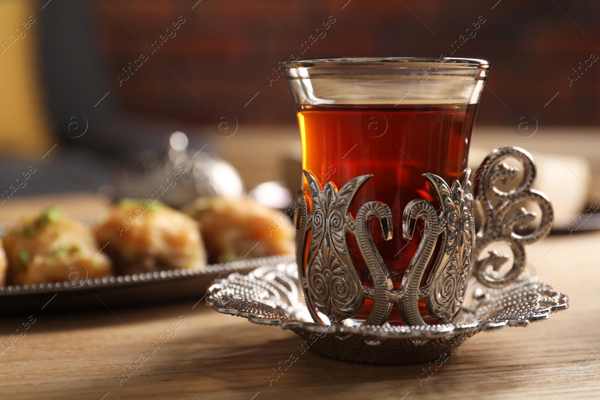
distance camera the glass rim
Answer:
The distance from the camera to the glass rim comes out to 25.8cm.
Which sits in front relative to the camera, the surface at (x=268, y=242) or the glass of tea?
Answer:
Looking at the surface at (x=268, y=242) and the glass of tea, what sits nearer the lens is the glass of tea.
From this vantage point, how far off is the metal footed base at (x=386, y=338)?
Answer:
The z-distance from the camera to the metal footed base at (x=386, y=338) is 25.5cm.
How much distance separates the camera from the surface at (x=363, y=168)?
Answer:
The depth of the surface at (x=363, y=168) is 27.3cm.
How far are the surface at (x=268, y=242) and the metal footed base at (x=386, y=338) from each other?
Answer:
Taking depth into account, the surface at (x=268, y=242) and the metal footed base at (x=386, y=338) are 15.6cm apart.
Can you tell if the surface at (x=405, y=140) is more than 10cm away from the camera? Reply YES or NO.
Answer:
YES
What is the distance between the camera and the surface at (x=393, y=135)?
Answer:
The z-distance from the camera to the surface at (x=393, y=135) is 27.1cm.
